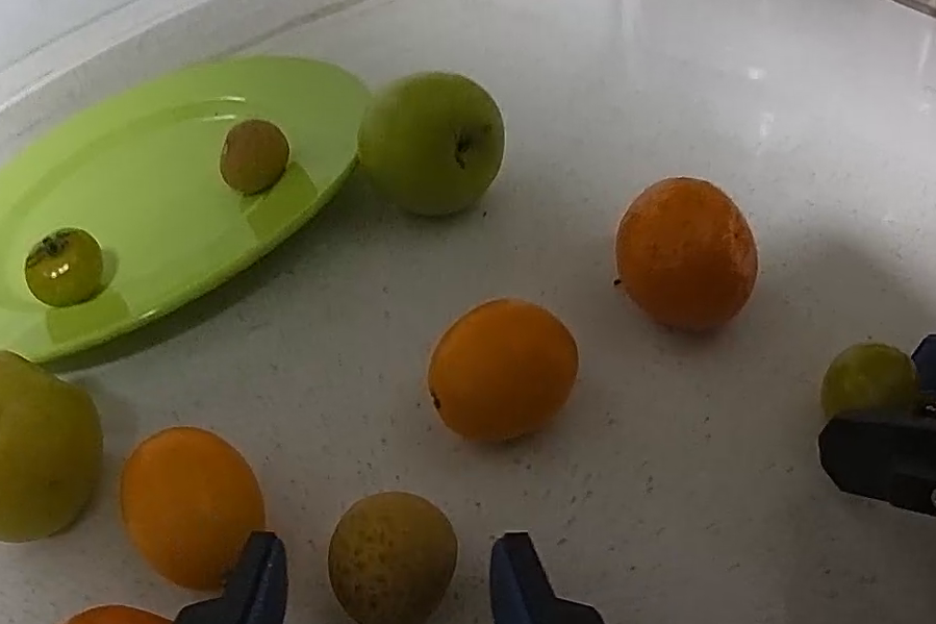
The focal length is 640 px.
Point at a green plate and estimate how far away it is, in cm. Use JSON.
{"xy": [131, 170], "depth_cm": 27.9}
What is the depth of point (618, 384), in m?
0.159
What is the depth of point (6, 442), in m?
0.131
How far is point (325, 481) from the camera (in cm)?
15.6
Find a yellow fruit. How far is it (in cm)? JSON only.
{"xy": [391, 555], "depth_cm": 11.7}
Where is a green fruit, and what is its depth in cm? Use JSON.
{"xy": [432, 132], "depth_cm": 18.7}
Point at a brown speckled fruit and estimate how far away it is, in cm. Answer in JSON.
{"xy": [252, 151], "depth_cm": 22.5}
